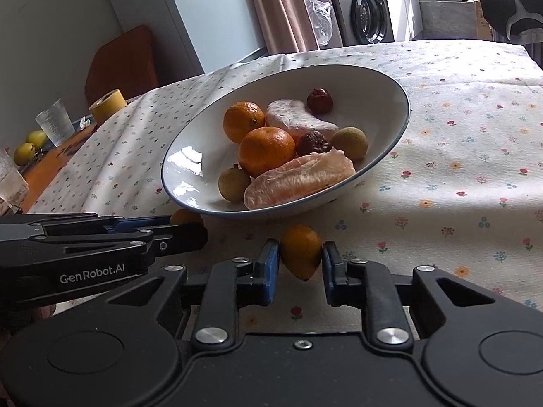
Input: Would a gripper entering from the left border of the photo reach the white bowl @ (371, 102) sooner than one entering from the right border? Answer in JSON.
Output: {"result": "no"}
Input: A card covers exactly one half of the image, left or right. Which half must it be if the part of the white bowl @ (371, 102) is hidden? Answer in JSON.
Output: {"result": "right"}
